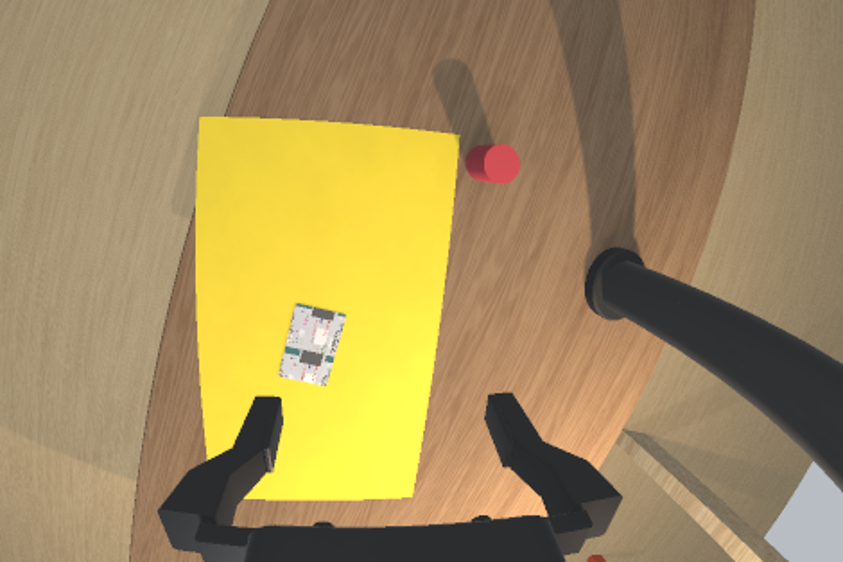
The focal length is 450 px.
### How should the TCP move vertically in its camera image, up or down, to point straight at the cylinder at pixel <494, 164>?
up

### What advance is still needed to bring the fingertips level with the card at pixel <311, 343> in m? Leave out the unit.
0.298

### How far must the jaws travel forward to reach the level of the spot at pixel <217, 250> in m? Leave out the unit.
0.297

